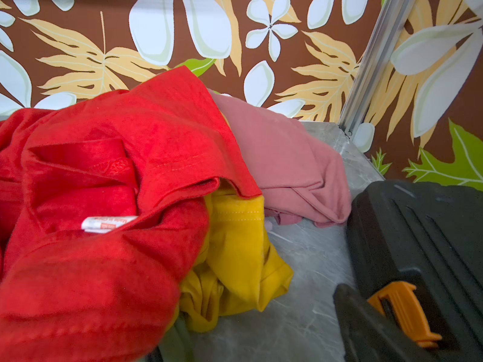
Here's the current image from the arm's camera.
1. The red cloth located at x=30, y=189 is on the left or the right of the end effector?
left
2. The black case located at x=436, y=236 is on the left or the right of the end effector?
right
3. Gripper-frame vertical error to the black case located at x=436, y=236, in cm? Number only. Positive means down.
2.3
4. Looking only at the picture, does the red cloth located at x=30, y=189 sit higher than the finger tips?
yes
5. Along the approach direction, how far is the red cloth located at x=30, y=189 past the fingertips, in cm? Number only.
4.5
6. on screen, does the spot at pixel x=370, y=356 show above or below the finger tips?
below
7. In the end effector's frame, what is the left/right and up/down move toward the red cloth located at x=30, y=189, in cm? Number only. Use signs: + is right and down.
(-11.8, -2.9)
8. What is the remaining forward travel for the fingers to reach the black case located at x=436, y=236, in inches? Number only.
2.4
